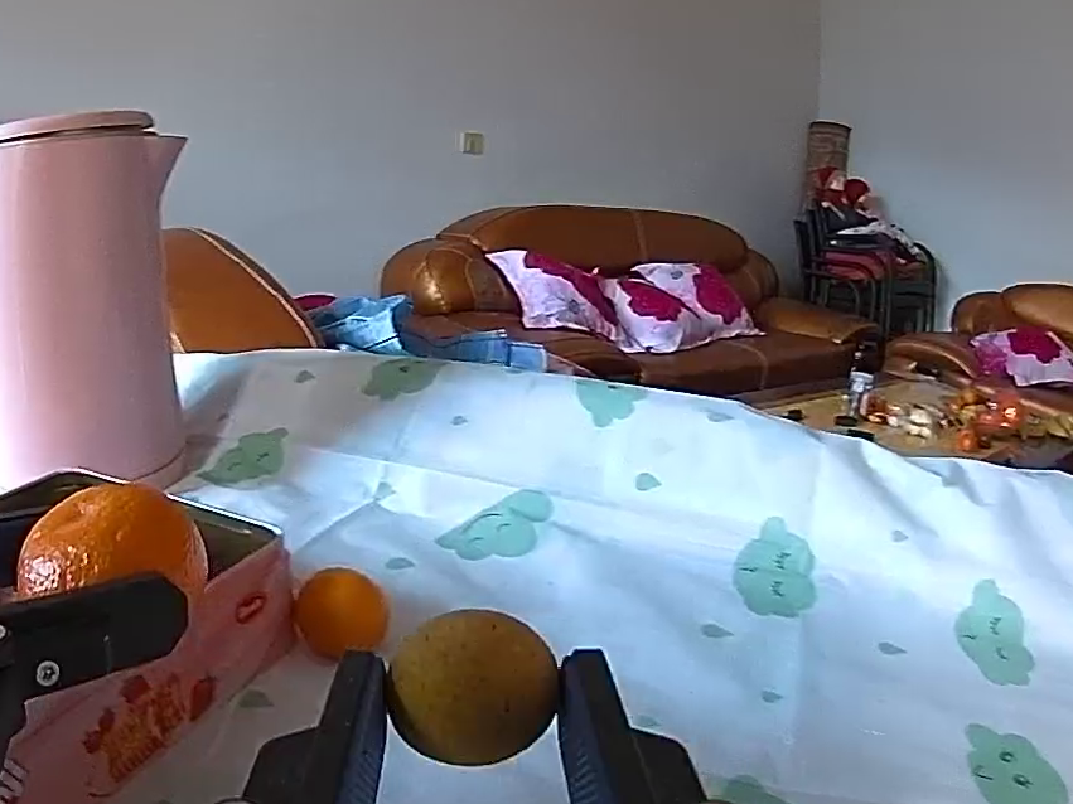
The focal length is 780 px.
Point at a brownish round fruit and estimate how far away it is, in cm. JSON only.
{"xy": [473, 687], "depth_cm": 11.2}
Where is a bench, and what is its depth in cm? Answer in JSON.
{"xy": [836, 615], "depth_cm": 33.6}
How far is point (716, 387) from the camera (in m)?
2.596
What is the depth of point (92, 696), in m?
0.208
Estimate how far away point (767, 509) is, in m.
0.389
